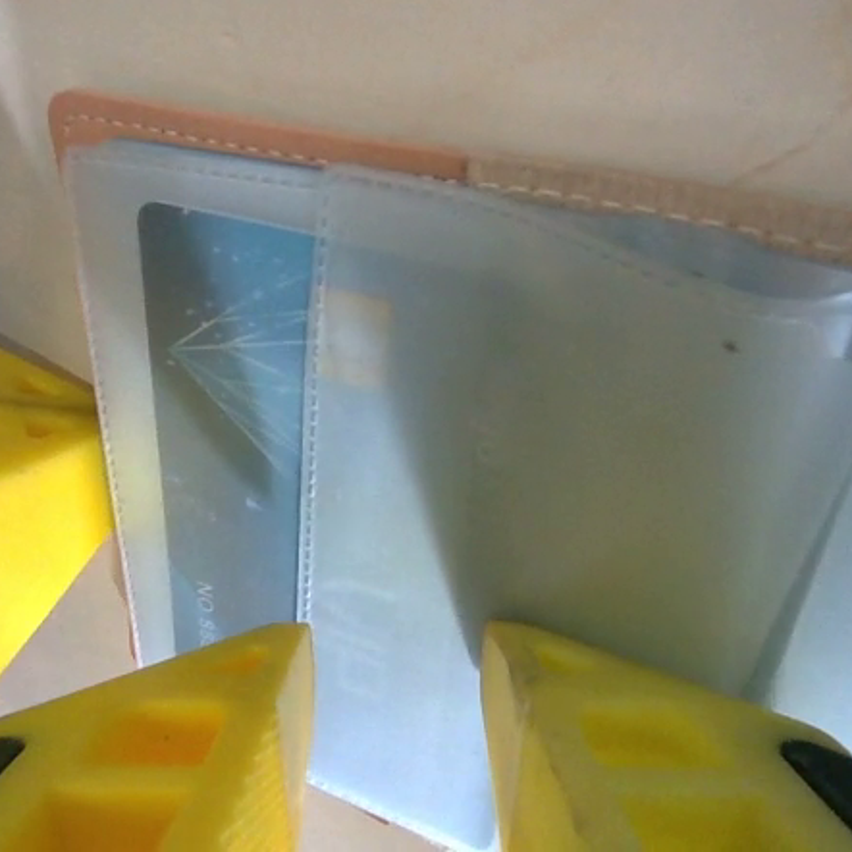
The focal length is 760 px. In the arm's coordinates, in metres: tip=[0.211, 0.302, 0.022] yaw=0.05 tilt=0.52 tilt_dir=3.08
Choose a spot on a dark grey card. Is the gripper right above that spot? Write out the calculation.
Dark grey card: at (226, 432)
Going straight down, the gripper lands at: (417, 640)
Gap right in the image ≈ -0.028 m
Gap up in the image ≈ 0.023 m
Image right, in the arm's axes = (cos(yaw), sin(yaw)) = (cos(0.05), sin(0.05)) = (0.999, 0.050)
Image up, in the arm's axes = (-sin(yaw), cos(yaw)) = (-0.050, 0.999)
Move = gap right · image right + gap up · image up = -0.028 · (0.999, 0.050) + 0.023 · (-0.050, 0.999) = (-0.029, 0.022) m
Goal = tip + move = (0.211, 0.302) + (-0.029, 0.022) = (0.182, 0.324) m
Length of the move = √((-0.029)² + 0.022²) = 0.036 m
Lined up (within 0.02 m)? 0.036 ≥ 0.02, so no
